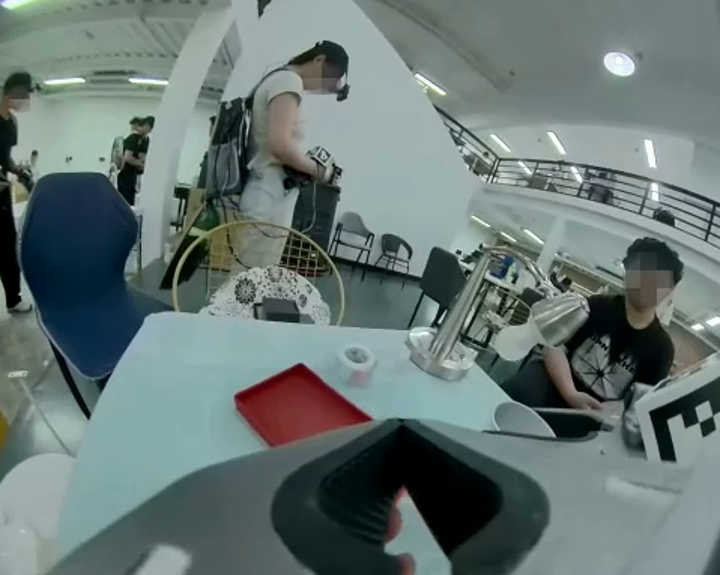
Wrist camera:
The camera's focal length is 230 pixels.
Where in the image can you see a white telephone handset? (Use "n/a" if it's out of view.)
n/a
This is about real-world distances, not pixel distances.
Tell me how far it is between the spot at pixel (355, 322) and the spot at pixel (319, 198). Say it as you would aloud.
one hundred twenty-four centimetres
Where in the image can you see any tray? (Use "n/a" if it's out of view.)
(301, 406)
